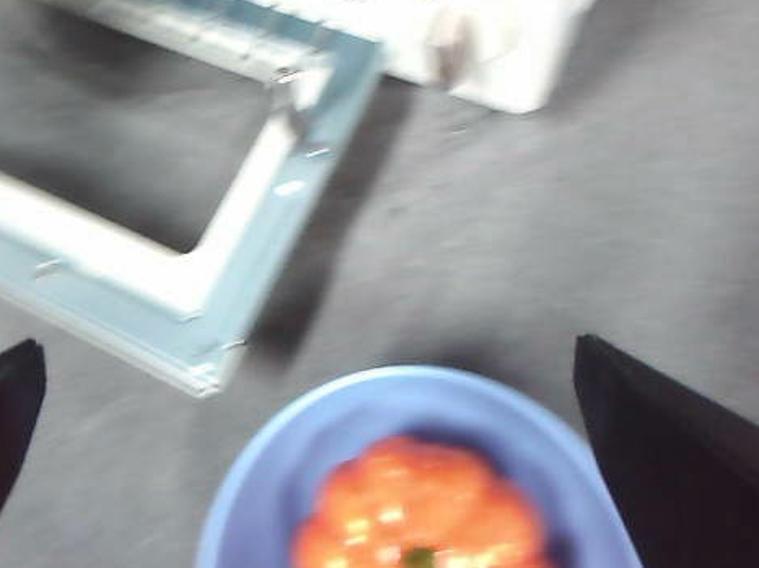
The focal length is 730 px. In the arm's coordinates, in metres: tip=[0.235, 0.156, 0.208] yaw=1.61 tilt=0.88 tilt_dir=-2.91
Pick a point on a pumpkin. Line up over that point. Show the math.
Pumpkin: pixel (417, 523)
Spot straight below the gripper: (399, 461)
Error right in the image ≈ 0.004 m
Error up in the image ≈ -0.018 m
Image right, in the arm's axes = (cos(yaw), sin(yaw)) = (cos(1.61), sin(1.61)) = (-0.039, 0.999)
Image up, in the arm's axes = (-sin(yaw), cos(yaw)) = (-0.999, -0.039)
Move = error right * image right + error up * image up = 0.004 * (-0.039, 0.999) + (-0.018) * (-0.999, -0.039) = (0.018, 0.005) m
Goal = tip + move = (0.235, 0.156) + (0.018, 0.005) = (0.253, 0.161) m
Distance to move = sqrt(0.018^2 + 0.005^2) = 0.019 m
Lined up to begin with (within 0.02 m)? 0.019 < 0.02, so yes
